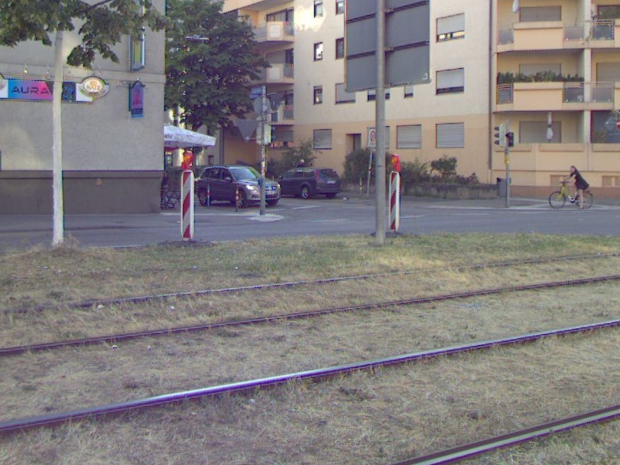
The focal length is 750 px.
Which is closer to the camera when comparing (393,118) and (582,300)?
(582,300)

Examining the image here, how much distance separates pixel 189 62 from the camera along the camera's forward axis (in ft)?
149

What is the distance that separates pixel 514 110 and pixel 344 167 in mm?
9389

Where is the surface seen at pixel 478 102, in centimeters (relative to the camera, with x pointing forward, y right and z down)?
(3909, 854, -639)

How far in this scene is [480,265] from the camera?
10166 mm

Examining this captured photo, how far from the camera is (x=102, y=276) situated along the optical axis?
27.7 feet

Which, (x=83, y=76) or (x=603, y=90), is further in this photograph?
(x=603, y=90)

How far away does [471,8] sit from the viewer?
128 ft

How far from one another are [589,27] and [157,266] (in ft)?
106

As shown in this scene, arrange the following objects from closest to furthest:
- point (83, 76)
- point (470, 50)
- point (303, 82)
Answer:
point (83, 76) < point (470, 50) < point (303, 82)

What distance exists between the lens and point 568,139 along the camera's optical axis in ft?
120

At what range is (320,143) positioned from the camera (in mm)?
49307

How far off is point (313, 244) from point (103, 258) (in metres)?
3.21

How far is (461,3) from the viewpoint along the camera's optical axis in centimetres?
3945

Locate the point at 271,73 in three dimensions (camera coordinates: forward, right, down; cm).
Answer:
(5089, -271, -1050)

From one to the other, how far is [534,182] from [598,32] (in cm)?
731

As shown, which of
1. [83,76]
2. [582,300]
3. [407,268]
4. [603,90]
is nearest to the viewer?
[582,300]

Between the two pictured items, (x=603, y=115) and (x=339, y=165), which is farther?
(x=339, y=165)

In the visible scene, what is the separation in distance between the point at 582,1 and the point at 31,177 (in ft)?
90.4

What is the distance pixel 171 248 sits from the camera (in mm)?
10669

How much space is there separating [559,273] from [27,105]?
48.5 feet

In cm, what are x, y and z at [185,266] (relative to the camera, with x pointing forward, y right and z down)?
(903, -151, 40)

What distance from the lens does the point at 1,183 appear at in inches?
756
